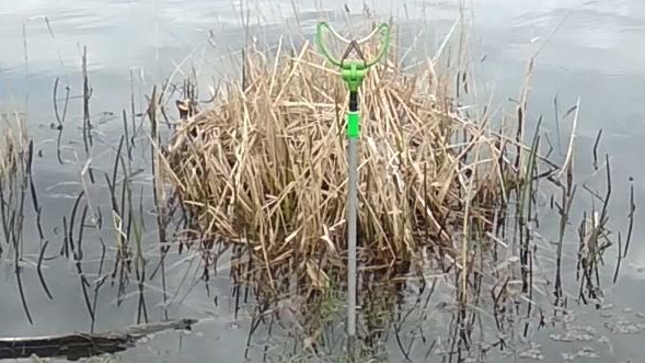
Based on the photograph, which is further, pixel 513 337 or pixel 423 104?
pixel 423 104

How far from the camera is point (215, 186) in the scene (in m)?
5.32

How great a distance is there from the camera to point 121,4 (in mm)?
9187

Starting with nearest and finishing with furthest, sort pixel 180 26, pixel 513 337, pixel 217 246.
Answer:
pixel 513 337, pixel 217 246, pixel 180 26

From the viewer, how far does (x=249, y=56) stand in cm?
567

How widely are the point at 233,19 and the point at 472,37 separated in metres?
1.79

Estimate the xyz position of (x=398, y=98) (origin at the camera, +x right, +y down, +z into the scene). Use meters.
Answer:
(0.36, -0.40, 5.21)

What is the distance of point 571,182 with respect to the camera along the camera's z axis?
18.4ft

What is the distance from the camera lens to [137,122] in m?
6.77

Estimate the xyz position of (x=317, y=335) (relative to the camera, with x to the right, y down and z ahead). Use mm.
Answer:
(-22, 624, 4450)

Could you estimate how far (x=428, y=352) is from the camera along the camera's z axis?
433 centimetres

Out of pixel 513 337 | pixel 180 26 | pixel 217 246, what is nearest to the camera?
pixel 513 337

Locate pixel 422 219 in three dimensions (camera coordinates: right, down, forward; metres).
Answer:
(0.48, 0.18, 5.20)

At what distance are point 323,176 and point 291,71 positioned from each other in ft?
1.99

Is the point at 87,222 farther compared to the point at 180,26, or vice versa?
the point at 180,26

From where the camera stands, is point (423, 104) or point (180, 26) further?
point (180, 26)

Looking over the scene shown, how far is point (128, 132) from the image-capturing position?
21.6 ft

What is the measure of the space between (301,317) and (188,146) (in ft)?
4.86

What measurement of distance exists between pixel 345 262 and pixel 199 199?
36.9 inches

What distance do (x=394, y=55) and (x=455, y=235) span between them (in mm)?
1006

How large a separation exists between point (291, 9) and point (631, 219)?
368 centimetres

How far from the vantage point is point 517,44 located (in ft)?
26.8

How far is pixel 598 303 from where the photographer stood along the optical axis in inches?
185
